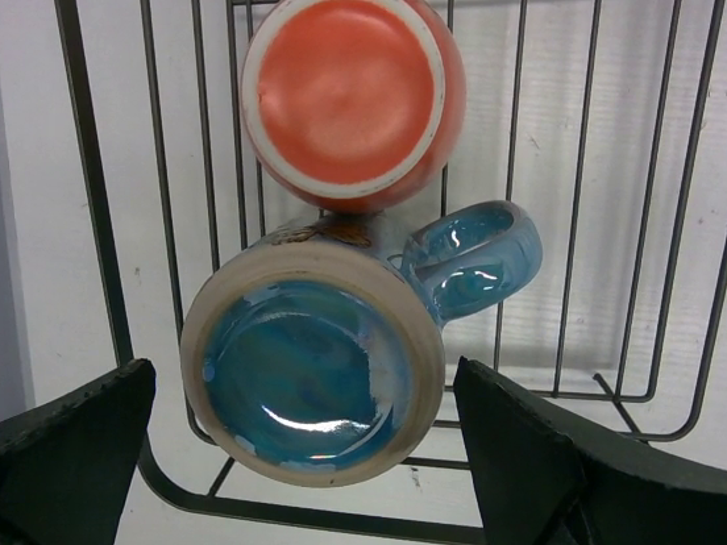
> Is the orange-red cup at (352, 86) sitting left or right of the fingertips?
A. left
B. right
B. right
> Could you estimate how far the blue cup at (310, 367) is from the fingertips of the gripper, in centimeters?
0.9 centimeters
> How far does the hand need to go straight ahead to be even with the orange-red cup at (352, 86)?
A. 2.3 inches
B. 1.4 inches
A. 2.3 inches
